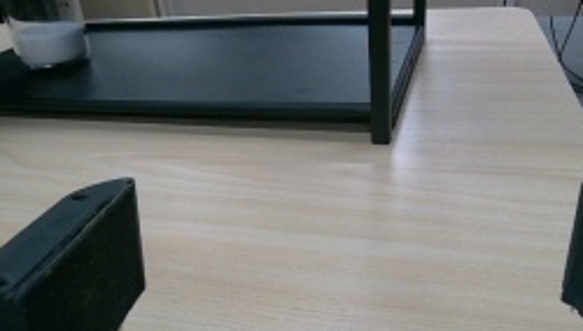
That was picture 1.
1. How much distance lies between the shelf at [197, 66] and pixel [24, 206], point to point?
About 18.3 centimeters.
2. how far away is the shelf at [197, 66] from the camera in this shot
Somewhere near 40.4 centimeters.
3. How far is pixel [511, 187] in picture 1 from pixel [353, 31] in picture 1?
I'd say 24.3 centimeters.
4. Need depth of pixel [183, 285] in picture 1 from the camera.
Approximately 19.8 centimeters.
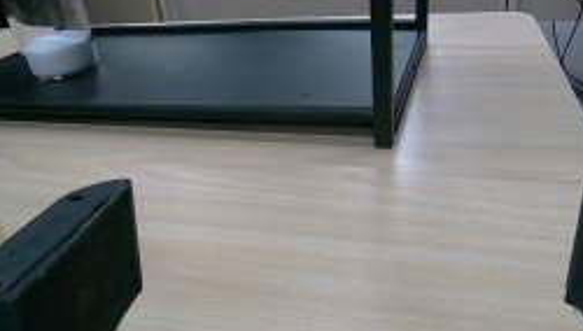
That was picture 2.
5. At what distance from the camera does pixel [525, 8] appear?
Somewhere near 155.0 centimeters.
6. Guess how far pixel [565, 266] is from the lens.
About 18.5 centimeters from the camera.
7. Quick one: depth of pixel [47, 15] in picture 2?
39.9 centimeters or so.
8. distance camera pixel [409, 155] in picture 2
Roughly 27.4 centimeters from the viewpoint.
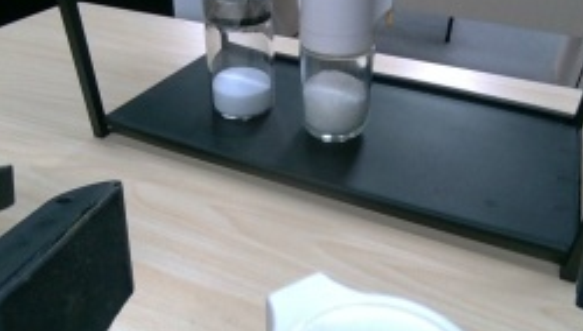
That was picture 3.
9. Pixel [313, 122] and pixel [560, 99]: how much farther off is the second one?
Estimated 11.6 centimeters.
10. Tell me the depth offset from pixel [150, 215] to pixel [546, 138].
Something like 7.0 centimeters.
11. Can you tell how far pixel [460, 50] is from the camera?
Looks like 227.9 centimeters.
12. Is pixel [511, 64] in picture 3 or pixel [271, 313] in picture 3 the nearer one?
Pixel [271, 313] in picture 3 is nearer.
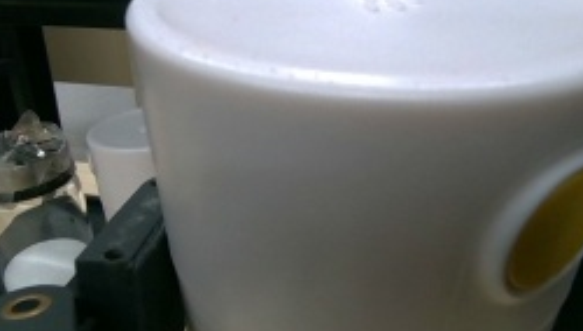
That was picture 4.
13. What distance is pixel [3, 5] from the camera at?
Looks like 36.6 centimeters.
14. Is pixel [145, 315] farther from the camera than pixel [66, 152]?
No
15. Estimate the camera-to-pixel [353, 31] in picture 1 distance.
About 43.4 centimeters.
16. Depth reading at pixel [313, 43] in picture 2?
Maybe 43.6 centimeters.
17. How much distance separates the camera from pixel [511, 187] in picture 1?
23.2 centimeters, roughly.
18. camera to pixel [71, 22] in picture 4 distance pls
35.8 centimeters from the camera.
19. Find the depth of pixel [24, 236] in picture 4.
It's roughly 28.3 centimeters from the lens.
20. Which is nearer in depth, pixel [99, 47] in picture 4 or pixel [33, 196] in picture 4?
I'd say pixel [33, 196] in picture 4.
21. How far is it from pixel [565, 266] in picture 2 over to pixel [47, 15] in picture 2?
Roughly 39.3 centimeters in a straight line.
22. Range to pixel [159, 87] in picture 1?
That's 37.2 centimeters.
